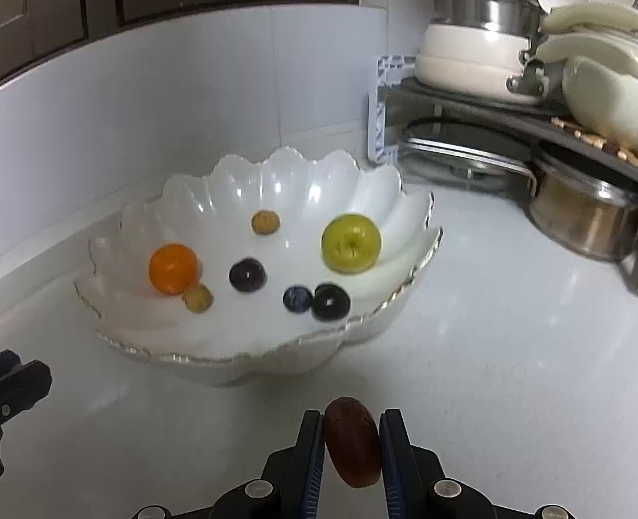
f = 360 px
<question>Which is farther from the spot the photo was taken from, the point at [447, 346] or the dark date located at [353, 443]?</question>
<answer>That would be the point at [447, 346].</answer>
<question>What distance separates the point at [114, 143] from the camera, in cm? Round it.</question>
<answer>Around 35 cm.</answer>
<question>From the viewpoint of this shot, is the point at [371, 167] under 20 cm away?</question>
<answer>No</answer>
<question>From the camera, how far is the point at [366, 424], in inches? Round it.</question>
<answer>Somewhere near 4 in.</answer>
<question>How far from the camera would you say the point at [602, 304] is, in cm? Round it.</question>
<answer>About 26 cm.</answer>
